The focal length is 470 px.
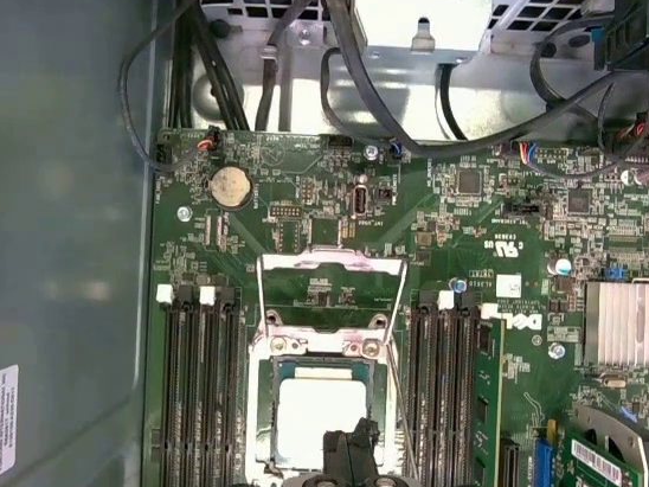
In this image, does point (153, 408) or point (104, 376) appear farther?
point (153, 408)

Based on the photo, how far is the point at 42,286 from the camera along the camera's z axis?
0.487ft

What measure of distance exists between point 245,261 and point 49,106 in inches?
4.57

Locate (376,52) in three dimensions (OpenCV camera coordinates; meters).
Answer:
(0.019, -0.069, 0.171)

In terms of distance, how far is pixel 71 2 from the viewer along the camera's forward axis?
163 millimetres

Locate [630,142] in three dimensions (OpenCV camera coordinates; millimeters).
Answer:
(157, -52, 242)

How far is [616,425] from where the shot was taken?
0.19 meters

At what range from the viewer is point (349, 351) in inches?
9.29

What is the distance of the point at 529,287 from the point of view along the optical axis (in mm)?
245

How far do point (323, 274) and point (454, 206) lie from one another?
0.08 m

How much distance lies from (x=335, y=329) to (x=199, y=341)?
70mm

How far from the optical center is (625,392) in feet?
0.80

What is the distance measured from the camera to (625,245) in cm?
24.7

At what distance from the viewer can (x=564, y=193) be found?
9.75 inches

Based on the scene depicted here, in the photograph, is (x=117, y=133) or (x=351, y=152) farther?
(x=351, y=152)

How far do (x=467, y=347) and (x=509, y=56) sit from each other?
0.536 ft

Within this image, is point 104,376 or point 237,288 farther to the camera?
point 237,288

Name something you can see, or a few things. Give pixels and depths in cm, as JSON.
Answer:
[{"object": "motherboard", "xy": [297, 222], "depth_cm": 24.3}, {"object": "cpu", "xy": [312, 407], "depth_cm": 23.0}]
